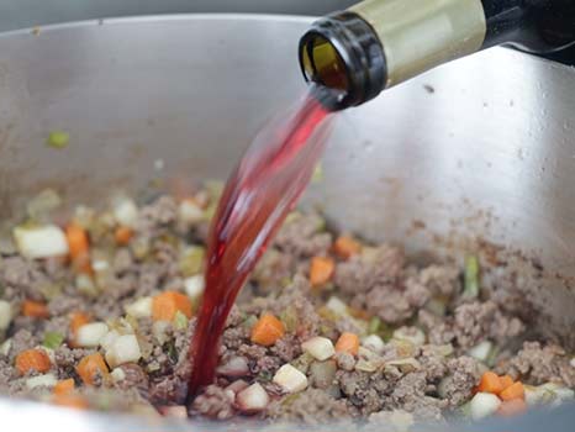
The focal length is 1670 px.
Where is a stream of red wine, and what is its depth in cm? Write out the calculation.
Position in the image: (254, 219)
Endpoints: (190, 396), (309, 93)
Apparent size = √((309 − 190)² + (396 − 93)²) = 326 px
True size ≈ 11.4 cm
Distance from the camera = focal length × true size / apparent size = 1670 × 11.4 / 326 = 58.4 cm
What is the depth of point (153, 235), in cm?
65.3
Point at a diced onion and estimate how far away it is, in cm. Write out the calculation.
Position in the image: (40, 241)
Endpoints: (12, 236), (67, 245)
Apparent size = √((67 − 12)² + (245 − 236)²) = 56 px
True size ≈ 2.1 cm
Distance from the camera = focal length × true size / apparent size = 1670 × 2.1 / 56 = 62.6 cm
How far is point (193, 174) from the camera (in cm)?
65.4
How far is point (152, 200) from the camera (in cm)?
65.9
